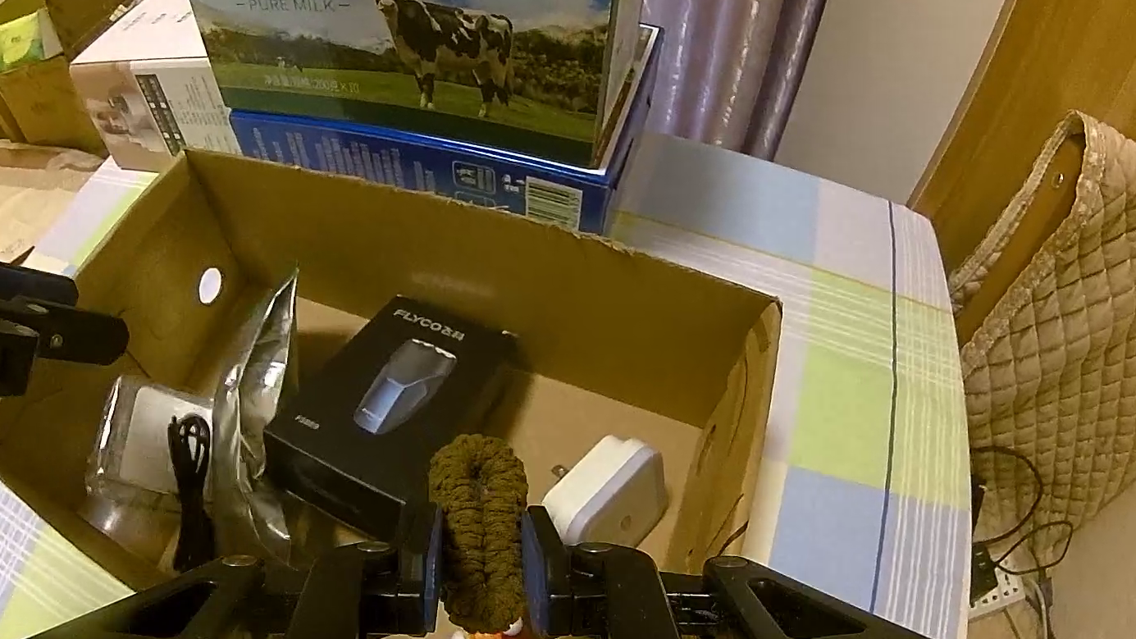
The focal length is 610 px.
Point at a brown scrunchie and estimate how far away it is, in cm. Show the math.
Position in the image: (475, 474)
Edges: (478, 435), (478, 632)
Size in the image = 632 - 435 = 197 px
Physical size ≈ 4.0 cm
Depth = focal length · physical size / size in the image = 610 · 4.0 / 197 = 12.4 cm
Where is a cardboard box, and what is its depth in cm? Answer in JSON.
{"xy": [147, 85], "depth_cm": 41.1}
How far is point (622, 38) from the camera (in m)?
0.305
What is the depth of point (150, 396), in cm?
31.2
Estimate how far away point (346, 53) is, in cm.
33.5
